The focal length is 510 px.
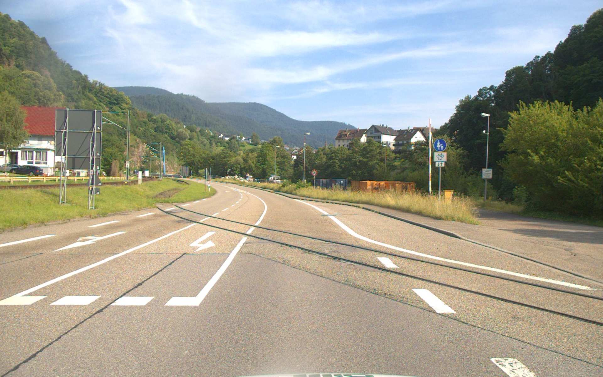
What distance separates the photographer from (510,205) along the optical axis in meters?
40.0

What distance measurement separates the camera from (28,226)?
17374 millimetres

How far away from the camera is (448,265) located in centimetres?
959

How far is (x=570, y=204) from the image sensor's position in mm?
29602

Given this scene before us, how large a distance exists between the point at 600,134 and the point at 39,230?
92.0 feet

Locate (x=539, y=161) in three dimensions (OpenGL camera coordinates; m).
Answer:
(13.42, 1.28, -29.23)

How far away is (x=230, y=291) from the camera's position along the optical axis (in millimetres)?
7005

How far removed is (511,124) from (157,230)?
78.2ft

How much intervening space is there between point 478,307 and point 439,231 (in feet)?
36.3

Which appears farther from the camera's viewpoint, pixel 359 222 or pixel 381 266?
pixel 359 222

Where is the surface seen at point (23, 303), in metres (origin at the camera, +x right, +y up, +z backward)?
(-3.42, -1.35, -6.13)

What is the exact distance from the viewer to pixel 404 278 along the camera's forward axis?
8174mm

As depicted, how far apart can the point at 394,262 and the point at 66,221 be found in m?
15.0

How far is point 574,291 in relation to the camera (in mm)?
7477

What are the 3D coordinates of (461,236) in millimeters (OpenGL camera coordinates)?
(4689, -1463, -15287)

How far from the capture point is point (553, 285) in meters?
7.86

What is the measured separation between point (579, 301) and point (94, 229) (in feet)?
47.1

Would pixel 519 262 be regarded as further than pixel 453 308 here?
Yes

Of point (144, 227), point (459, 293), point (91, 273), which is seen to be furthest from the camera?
point (144, 227)

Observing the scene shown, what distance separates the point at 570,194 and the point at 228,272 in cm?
2711

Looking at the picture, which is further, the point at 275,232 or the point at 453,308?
the point at 275,232

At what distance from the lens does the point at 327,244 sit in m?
12.4

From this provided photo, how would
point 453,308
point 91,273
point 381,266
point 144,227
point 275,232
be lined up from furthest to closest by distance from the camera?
point 144,227
point 275,232
point 381,266
point 91,273
point 453,308
